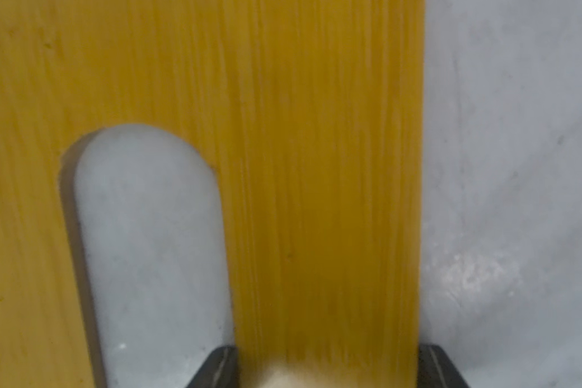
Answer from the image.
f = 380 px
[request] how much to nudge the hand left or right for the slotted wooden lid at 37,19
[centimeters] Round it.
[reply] About 6 centimetres to the left.
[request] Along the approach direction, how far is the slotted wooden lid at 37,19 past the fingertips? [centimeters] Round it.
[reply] About 2 centimetres along the axis.
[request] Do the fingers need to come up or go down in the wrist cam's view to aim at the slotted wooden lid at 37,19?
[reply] The gripper should go up.
